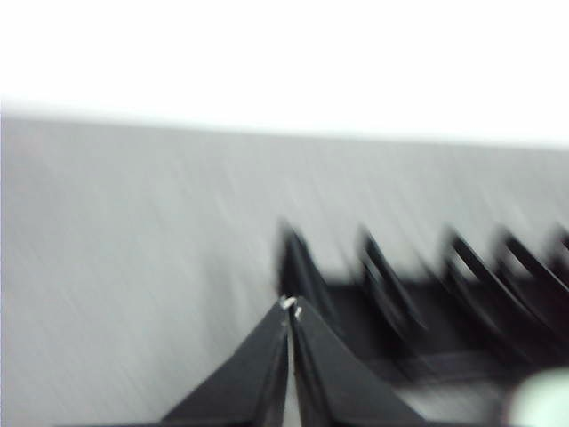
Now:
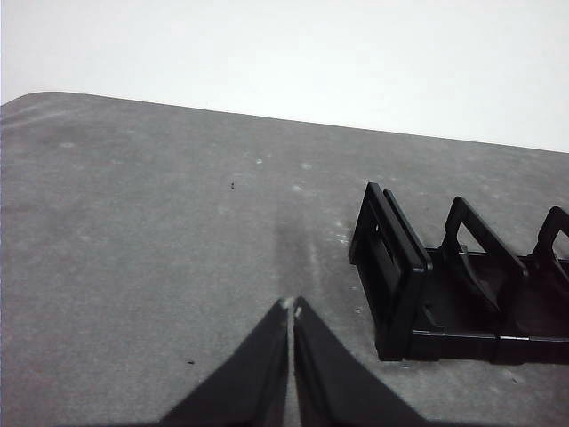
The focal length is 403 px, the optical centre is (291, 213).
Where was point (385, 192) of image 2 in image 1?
[295, 235]
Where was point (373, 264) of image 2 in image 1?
hidden
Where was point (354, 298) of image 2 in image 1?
hidden
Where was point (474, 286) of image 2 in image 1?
[378, 310]
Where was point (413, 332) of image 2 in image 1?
hidden
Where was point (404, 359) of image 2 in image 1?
hidden
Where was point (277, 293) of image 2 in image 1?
[206, 339]
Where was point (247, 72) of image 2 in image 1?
[168, 88]
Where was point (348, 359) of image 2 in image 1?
on the gripper
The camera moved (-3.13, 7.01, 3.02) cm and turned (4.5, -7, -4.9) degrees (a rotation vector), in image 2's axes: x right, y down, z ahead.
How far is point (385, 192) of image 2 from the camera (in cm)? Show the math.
In image 1: (295, 235)
Lens distortion: small
With the camera's turn undone = (295, 235) rotated by (-4.5, 7, 4.9) degrees = (341, 270)
Shift in y = 270 − 192 = 78 px
Pixels from centre = 270 − 213 = 57 px
Depth = (focal length × move down − pixels from centre × move ahead) / shift = (403 × 7.01 − 57 × 3.02) / 78 = (2825.03 − 172.14) / 78 = 2652.89 / 78 = 34.0 cm
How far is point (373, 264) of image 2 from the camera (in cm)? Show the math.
In image 1: hidden, so can't triangulate
Depth ≈ 32.7 cm
